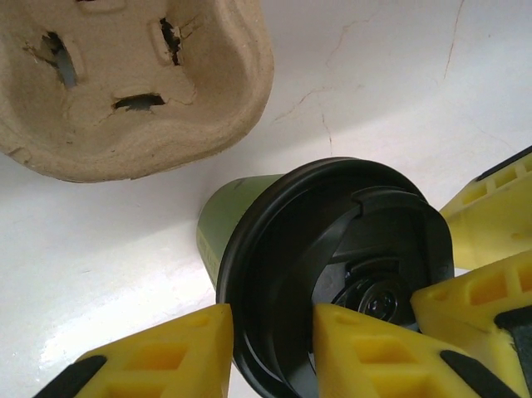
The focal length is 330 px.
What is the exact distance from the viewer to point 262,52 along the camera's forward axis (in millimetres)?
131

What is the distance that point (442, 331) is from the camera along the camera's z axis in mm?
93

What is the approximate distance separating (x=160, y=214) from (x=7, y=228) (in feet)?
0.239

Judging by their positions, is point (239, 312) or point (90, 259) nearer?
point (239, 312)

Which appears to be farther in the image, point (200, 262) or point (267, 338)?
point (200, 262)

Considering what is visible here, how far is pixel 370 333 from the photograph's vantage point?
7.1 cm

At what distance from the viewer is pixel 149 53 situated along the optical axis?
15.1 cm

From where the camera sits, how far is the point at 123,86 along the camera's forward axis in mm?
147

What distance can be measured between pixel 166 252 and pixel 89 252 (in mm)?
40

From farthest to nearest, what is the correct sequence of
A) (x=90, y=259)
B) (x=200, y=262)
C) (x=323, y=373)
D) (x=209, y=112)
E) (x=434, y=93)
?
(x=434, y=93) > (x=200, y=262) > (x=90, y=259) > (x=209, y=112) > (x=323, y=373)

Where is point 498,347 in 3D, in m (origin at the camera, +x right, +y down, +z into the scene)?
(0.053, 0.034, 0.074)

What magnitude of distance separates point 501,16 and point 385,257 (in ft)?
1.003

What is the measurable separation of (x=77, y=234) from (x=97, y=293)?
3.5 cm

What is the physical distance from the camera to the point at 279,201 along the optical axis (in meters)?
0.098

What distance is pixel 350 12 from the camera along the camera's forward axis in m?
0.222

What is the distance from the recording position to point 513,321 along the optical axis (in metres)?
0.072

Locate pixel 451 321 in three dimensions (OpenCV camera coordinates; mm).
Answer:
(50, 33, 87)

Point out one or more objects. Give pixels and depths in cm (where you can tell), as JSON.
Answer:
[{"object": "takeout coffee", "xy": [249, 207]}, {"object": "brown pulp cup carrier", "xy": [124, 83], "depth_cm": 14.8}]
